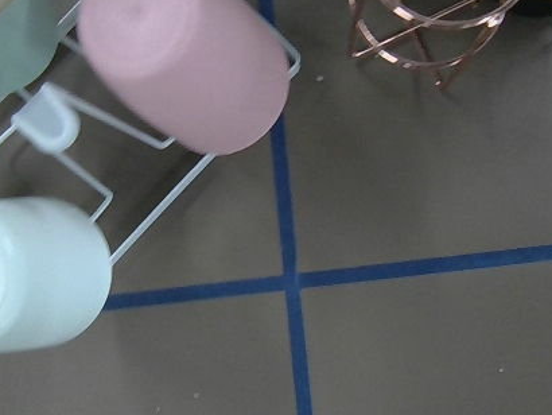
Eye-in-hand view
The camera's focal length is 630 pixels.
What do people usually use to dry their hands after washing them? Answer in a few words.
A towel
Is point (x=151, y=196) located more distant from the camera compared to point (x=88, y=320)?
Yes
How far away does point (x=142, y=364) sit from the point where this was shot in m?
0.40
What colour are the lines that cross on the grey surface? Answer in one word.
Blue
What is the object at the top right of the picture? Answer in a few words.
A copper-coloured wire stand
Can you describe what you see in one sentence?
Pastel cups sit on a white wire rack beside a copper-coloured wire stand, on a grey surface marked with crossing blue lines.
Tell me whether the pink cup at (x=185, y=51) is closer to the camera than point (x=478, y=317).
Yes
